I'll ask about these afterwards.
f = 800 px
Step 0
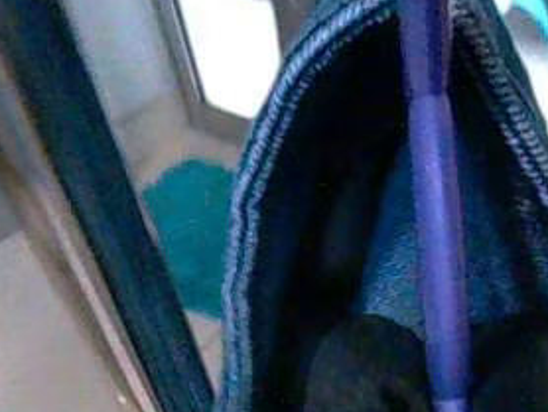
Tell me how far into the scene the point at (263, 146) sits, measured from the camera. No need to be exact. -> 9 centimetres
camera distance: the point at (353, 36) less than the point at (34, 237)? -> yes
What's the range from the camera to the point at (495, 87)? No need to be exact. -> 8 centimetres
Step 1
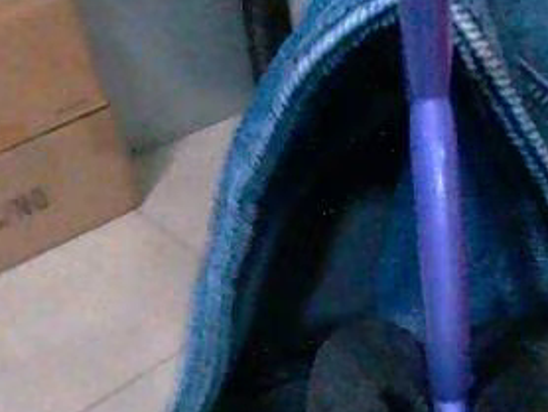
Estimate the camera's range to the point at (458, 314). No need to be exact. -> 8 centimetres
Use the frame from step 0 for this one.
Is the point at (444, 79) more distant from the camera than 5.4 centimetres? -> yes
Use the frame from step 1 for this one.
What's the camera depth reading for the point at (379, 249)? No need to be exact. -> 12 centimetres
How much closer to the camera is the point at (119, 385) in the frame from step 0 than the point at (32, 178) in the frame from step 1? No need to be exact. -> 119 centimetres
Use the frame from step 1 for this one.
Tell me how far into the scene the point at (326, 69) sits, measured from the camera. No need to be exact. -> 9 centimetres
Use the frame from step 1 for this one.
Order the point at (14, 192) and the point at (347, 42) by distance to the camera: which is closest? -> the point at (347, 42)
